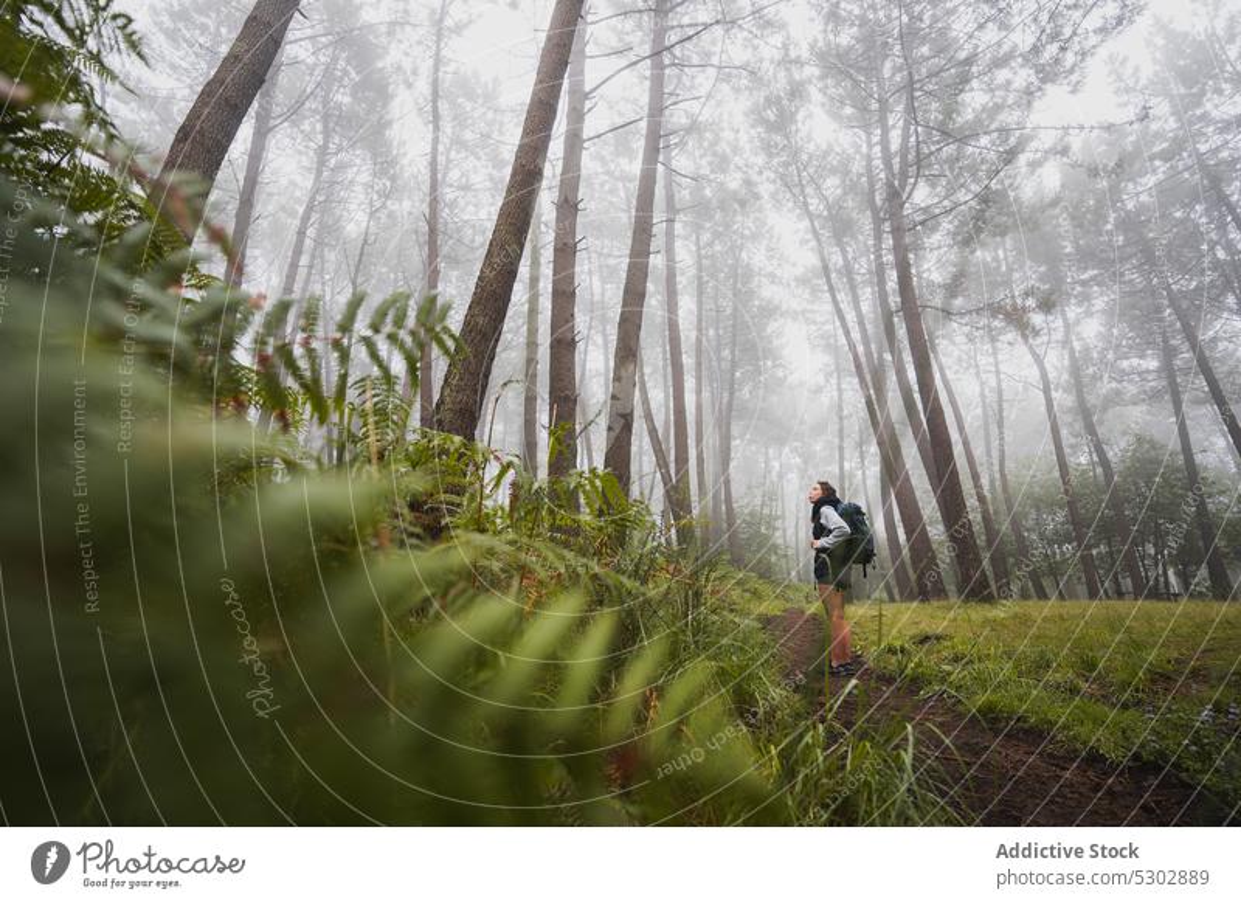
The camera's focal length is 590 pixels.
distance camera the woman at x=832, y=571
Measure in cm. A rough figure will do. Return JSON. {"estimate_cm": 485}
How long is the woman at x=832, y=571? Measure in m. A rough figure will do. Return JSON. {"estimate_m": 1.59}
